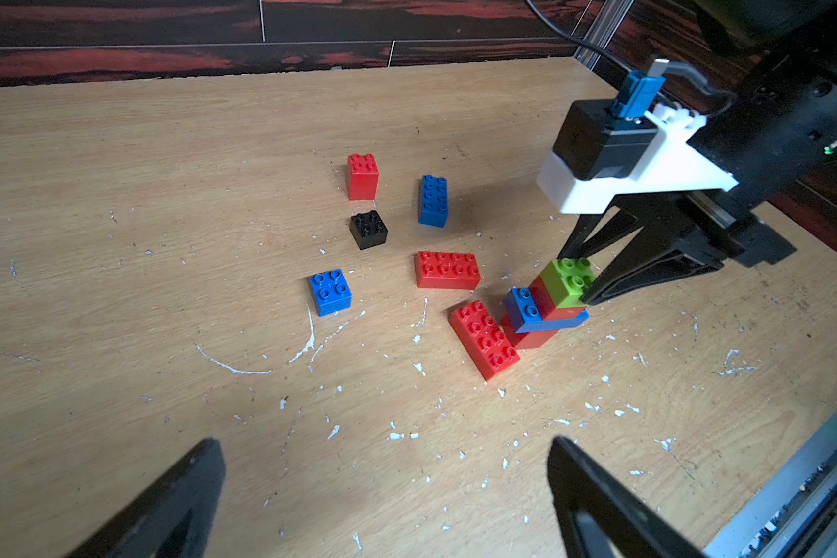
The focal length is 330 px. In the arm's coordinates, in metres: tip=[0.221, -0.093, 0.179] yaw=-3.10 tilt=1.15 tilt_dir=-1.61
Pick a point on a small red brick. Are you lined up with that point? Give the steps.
Small red brick: at (362, 175)
Going straight down, the gripper lands at: (335, 507)
Offset right in the image ≈ 0.008 m
Offset up in the image ≈ 0.286 m
Image right, in the arm's axes = (cos(yaw), sin(yaw)) = (cos(-3.10), sin(-3.10)) = (-0.999, -0.042)
Image up, in the arm's axes = (-sin(yaw), cos(yaw)) = (0.042, -0.999)
Move = offset right · image right + offset up · image up = 0.008 · (-0.999, -0.042) + 0.286 · (0.042, -0.999) = (0.004, -0.286) m
Goal = tip + move = (0.221, -0.093) + (0.004, -0.286) = (0.225, -0.379) m
Length of the move = √(0.004² + (-0.286)²) = 0.286 m
Lined up (within 0.02 m)? 0.286 ≥ 0.02, so no
